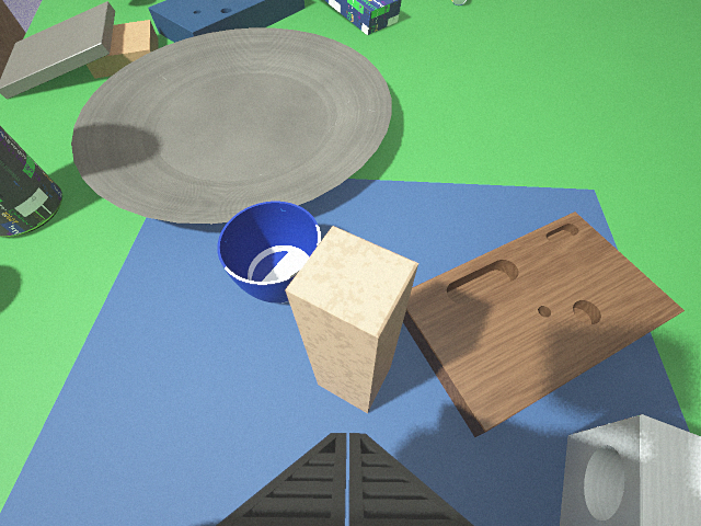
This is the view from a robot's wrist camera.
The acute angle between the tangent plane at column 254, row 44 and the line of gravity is 72 deg.
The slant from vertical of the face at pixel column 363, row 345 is 0 deg.
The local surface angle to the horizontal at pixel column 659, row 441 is 0 deg.
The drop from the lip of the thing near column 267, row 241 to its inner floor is 3.7 cm.
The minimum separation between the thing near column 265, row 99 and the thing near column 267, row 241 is 1.0 cm.
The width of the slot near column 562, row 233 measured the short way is 0.9 cm.
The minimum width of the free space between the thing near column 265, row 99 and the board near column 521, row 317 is 8.5 cm.
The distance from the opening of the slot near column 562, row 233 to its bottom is 0.7 cm.
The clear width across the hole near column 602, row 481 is 2.7 cm.
